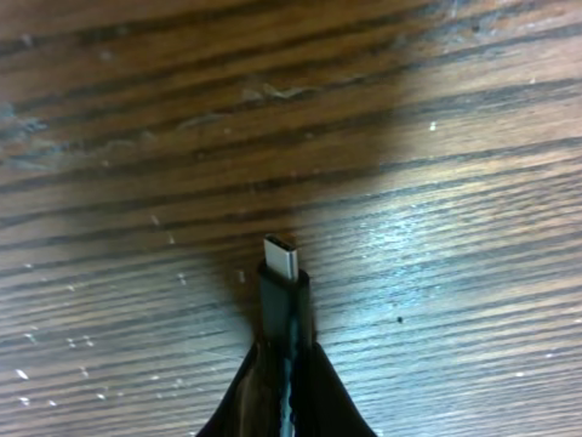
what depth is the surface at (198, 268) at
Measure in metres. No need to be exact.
0.09
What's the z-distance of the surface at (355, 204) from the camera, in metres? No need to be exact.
0.08
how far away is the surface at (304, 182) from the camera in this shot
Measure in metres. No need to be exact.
0.08
